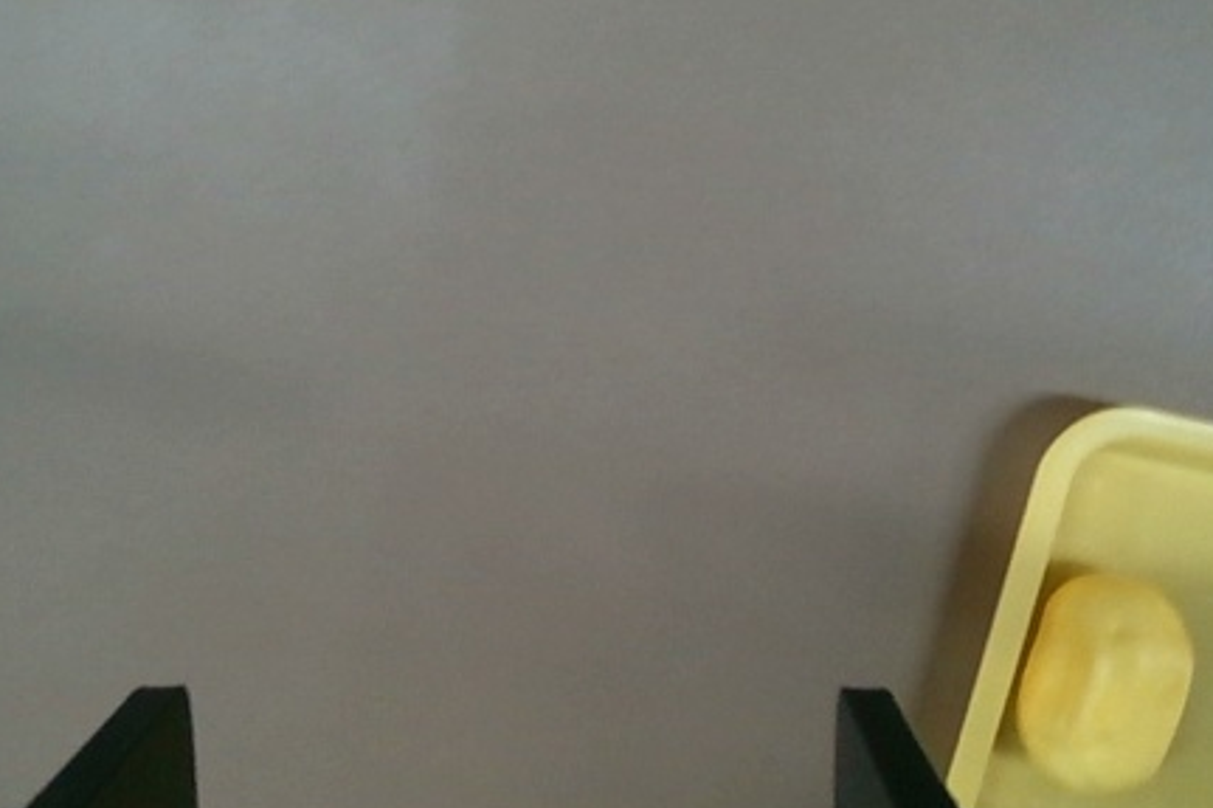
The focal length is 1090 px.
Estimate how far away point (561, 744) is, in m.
0.50
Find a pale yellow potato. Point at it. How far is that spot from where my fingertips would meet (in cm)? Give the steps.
Where the fingertips would meet: pixel (517, 759), depth ~ 16.4 cm
Pale yellow potato: pixel (1113, 660), depth ~ 43.9 cm
Forward = object depth - fingertip depth = 43.9 - 16.4 = 27.5 cm
Right of the fingertips ~ 22.4 cm
Down from the fingertips ~ 6.5 cm
Total distance = sqrt(forward**2 + right**2 + down**2) = sqrt(27.5**2 + 22.4**2 + 6.5**2) = 36.1 cm
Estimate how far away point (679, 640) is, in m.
0.49
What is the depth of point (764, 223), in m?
0.46
